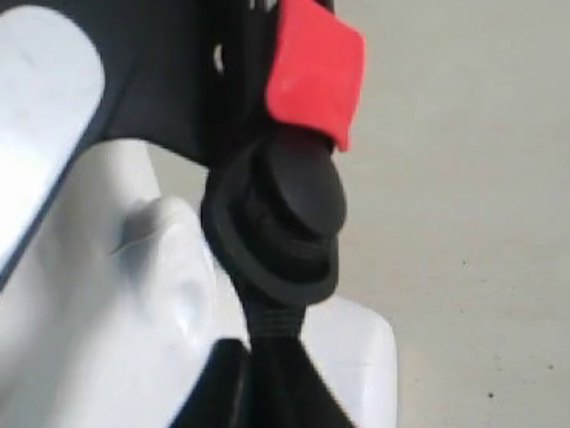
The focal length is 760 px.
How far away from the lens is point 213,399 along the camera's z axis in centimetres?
9.6

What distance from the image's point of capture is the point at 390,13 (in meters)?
0.521

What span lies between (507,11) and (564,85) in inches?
2.69

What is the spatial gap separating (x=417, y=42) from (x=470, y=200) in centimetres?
12.3

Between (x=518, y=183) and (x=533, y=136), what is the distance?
0.100ft

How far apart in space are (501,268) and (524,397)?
69 mm

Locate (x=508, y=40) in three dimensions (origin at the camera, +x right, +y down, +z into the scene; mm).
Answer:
(138, -107, 475)

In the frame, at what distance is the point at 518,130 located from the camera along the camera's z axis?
44.7cm

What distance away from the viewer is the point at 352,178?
478 millimetres

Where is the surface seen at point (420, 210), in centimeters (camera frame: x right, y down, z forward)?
(8.0, -0.2, 44.9)

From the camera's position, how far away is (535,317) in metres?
0.399

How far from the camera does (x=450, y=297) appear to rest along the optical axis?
42.1 cm

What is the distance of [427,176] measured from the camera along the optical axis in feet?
1.501

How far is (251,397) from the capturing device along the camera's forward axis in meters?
0.098

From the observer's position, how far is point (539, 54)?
1.515 feet

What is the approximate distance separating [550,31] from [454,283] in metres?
0.169

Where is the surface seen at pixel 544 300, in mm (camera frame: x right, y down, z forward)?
(134, 44, 401)

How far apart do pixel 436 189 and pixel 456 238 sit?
3.5 cm
